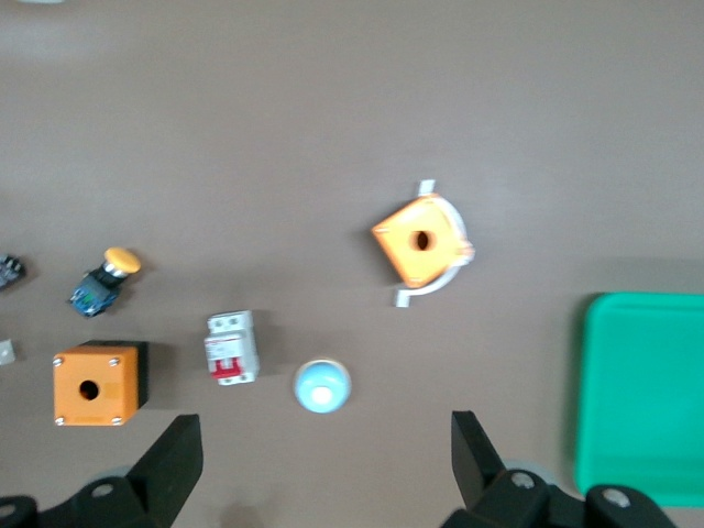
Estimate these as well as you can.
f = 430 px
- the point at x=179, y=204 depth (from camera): 497 millimeters
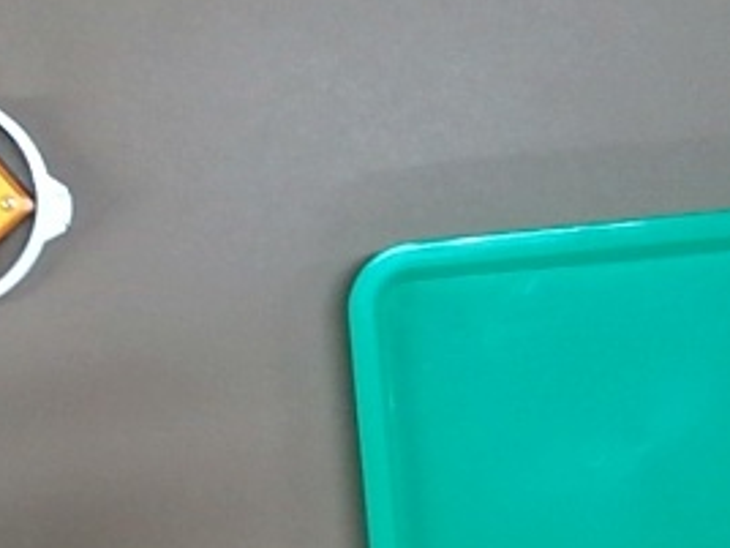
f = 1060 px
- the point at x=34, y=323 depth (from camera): 576 millimeters
